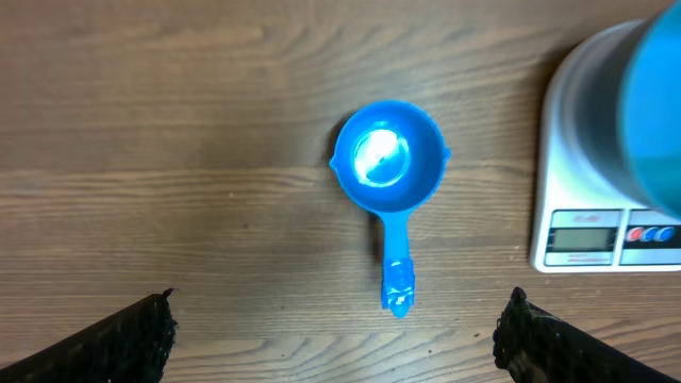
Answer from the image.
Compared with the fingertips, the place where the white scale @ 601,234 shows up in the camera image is higher.
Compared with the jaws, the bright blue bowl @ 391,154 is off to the right.
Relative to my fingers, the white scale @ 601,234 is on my right.
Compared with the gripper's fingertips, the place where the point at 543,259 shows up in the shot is higher.
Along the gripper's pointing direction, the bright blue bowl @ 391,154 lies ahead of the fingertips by 9 inches.
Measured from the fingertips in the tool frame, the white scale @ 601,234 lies 9 inches right, 4 inches down and 8 inches forward.
